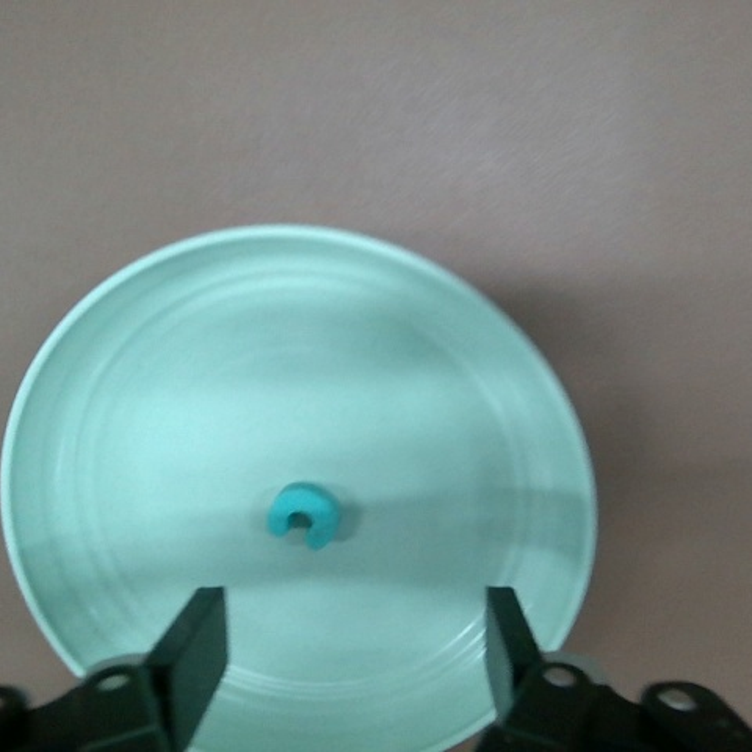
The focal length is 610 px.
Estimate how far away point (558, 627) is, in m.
0.202
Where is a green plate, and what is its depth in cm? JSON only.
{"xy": [254, 361], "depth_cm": 20.7}
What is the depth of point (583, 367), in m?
0.210
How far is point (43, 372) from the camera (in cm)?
19.4
